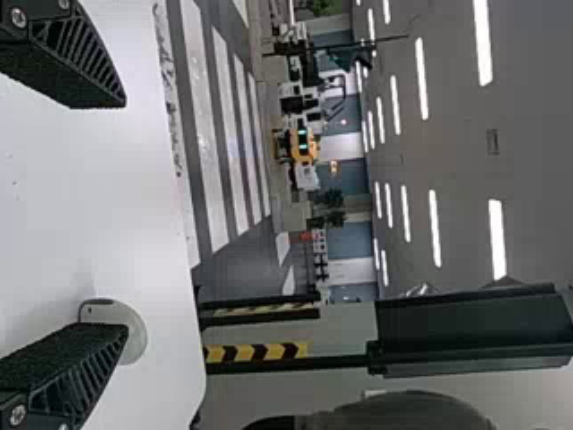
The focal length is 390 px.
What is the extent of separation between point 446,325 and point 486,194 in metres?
3.132

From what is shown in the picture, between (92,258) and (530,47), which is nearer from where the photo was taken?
(92,258)

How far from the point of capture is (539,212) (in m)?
3.216

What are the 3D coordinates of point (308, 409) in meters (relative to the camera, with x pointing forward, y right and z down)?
(2.353, 0.133, 1.175)

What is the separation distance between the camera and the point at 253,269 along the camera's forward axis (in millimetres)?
4688

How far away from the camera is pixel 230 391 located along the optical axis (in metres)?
2.407

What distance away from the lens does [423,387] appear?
229.0cm

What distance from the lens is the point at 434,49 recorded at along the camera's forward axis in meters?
5.533

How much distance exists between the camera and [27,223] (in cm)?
34.7

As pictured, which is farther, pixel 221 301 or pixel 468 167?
pixel 468 167

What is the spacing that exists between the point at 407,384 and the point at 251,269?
2.595 metres

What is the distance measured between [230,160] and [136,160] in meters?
3.596

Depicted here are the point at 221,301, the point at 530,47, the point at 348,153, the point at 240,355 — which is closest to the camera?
the point at 240,355

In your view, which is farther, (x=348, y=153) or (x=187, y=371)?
(x=348, y=153)

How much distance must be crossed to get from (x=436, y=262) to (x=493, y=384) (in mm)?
4361

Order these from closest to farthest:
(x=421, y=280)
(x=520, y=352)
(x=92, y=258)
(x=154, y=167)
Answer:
(x=92, y=258) → (x=154, y=167) → (x=520, y=352) → (x=421, y=280)

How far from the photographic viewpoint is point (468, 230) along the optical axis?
16.060 ft

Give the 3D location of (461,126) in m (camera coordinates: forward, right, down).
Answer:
(4.774, 2.103, -1.073)

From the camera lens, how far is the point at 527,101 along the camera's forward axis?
3.235m

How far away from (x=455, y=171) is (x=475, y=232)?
2.947 feet

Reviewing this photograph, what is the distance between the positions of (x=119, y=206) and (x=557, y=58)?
330.6 centimetres

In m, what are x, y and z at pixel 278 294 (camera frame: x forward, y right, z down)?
(6.342, -0.139, 1.296)

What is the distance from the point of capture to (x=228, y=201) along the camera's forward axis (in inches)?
152.84
